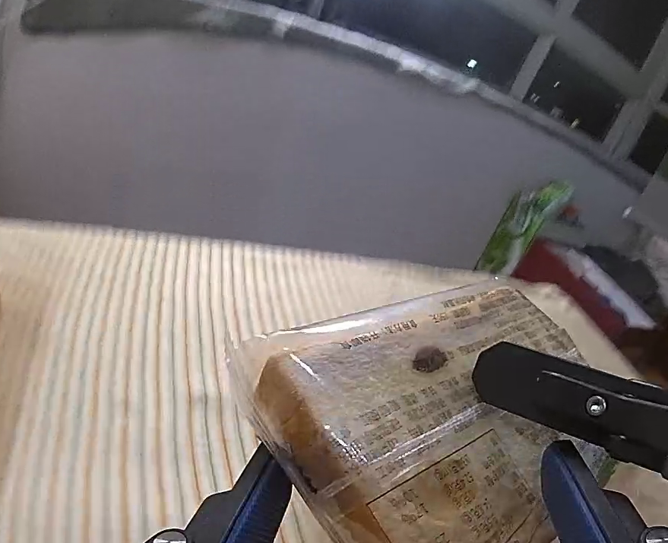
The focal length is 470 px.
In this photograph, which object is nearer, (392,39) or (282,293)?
(282,293)

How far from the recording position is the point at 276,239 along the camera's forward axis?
2.960 feet

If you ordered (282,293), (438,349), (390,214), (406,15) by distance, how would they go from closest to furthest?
(438,349), (282,293), (390,214), (406,15)

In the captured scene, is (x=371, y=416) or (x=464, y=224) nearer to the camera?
(x=371, y=416)

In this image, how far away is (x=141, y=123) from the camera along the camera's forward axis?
69.4 centimetres

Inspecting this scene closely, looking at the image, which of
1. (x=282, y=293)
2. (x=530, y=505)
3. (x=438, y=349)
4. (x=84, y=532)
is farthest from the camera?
(x=282, y=293)

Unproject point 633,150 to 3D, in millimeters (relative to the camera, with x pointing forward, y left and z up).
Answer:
(1915, -1436, 650)

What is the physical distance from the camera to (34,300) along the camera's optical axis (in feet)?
0.878

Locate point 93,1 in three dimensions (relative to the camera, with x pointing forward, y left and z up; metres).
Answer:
(0.553, 0.380, 0.409)

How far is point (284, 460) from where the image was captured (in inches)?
4.19

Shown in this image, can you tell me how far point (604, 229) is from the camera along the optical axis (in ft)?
3.771

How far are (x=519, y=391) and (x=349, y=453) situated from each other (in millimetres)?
47

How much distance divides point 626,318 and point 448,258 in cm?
43.1

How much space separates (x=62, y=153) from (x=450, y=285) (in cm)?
64.7

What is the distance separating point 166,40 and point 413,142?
487mm

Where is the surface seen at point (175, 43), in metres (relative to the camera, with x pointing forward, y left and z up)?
(0.639, 0.257, 0.354)

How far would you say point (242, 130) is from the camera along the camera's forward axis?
0.758 meters

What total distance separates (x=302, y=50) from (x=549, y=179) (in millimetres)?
654

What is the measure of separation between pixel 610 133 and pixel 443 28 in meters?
1.061

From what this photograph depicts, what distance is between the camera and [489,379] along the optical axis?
11.7 centimetres

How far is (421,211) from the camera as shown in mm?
970

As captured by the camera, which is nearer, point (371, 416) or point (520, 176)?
point (371, 416)

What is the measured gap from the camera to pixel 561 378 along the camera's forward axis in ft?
0.329
